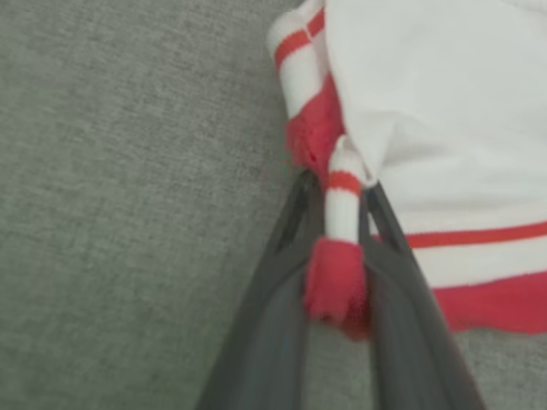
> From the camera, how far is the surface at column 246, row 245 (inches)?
4.5in
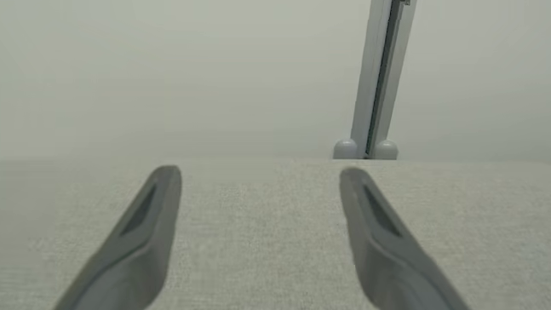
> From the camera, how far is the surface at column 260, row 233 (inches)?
12.2in
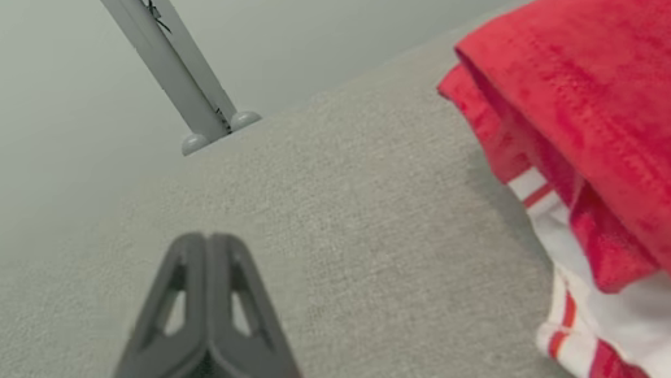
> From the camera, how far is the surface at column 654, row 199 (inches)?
7.0in
